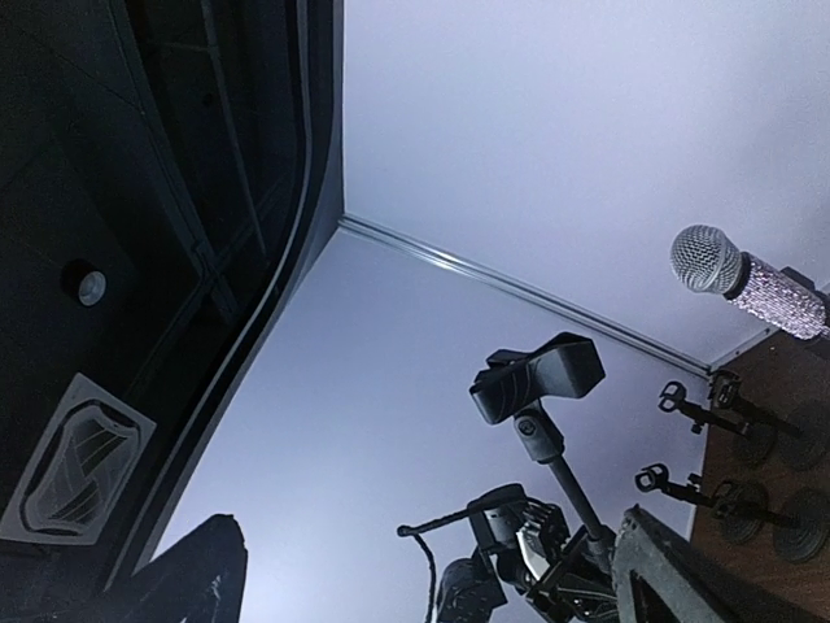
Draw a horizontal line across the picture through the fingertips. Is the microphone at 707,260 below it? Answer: no
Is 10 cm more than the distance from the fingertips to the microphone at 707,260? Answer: no
